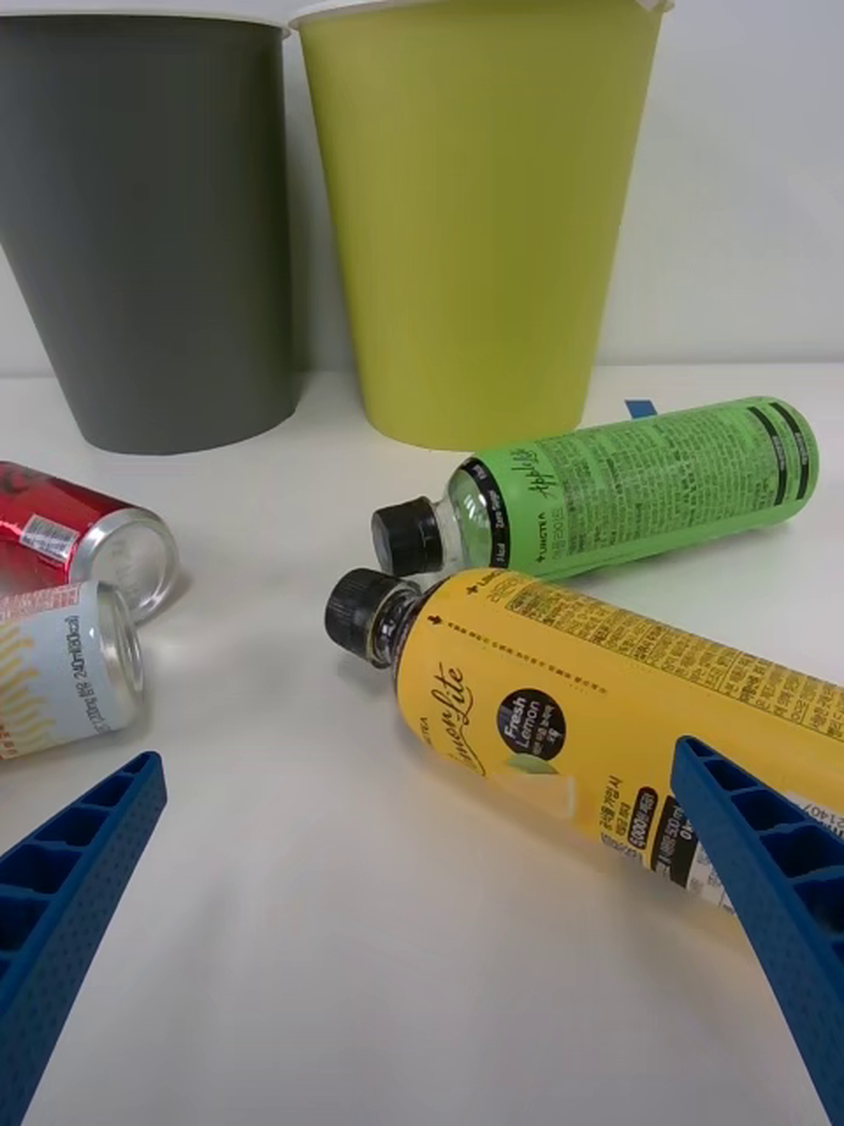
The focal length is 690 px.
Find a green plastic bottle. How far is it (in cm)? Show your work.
Pixel: (644, 484)
Edge pixels: (580, 430), (612, 566)
Span in pixels = √((612 - 580)² + (566 - 430)²) = 140 px
Physical span ≈ 6.1 cm
Distance = focal length × physical span / span in pixels = 690 × 6.1 / 140 = 30.1 cm
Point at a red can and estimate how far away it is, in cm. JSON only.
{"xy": [72, 526], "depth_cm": 28.0}
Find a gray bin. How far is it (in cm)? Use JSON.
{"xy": [150, 229], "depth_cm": 37.8}
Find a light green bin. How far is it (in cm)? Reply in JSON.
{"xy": [480, 212], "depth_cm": 35.6}
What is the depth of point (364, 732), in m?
0.245
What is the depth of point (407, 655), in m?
0.207
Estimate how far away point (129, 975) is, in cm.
17.7
